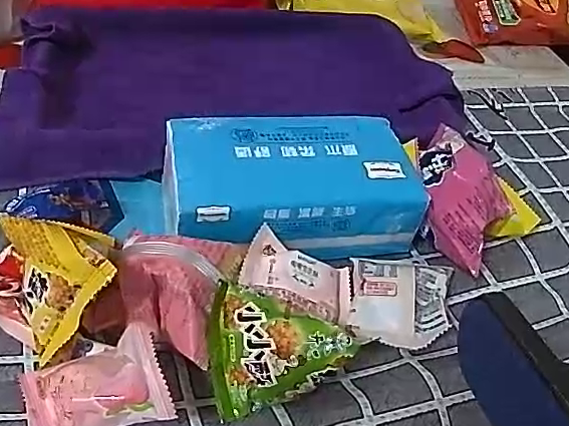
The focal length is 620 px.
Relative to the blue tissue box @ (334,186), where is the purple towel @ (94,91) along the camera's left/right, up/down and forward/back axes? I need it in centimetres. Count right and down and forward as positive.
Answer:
-17, -6, 16
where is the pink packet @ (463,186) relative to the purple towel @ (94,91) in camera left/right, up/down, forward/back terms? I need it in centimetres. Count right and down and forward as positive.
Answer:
25, 7, -16
